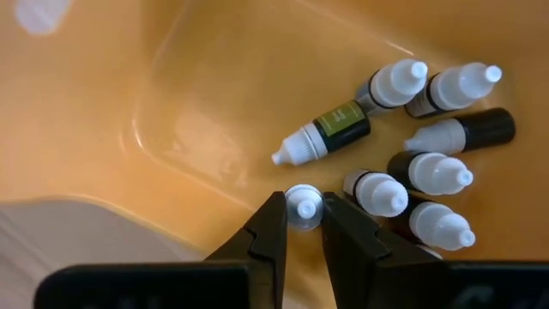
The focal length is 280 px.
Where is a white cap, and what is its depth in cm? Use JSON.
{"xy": [439, 227], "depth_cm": 10.9}
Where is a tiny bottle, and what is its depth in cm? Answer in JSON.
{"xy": [461, 85], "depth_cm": 10.8}
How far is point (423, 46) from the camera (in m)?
0.141
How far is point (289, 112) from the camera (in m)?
0.146
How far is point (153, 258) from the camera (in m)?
0.148
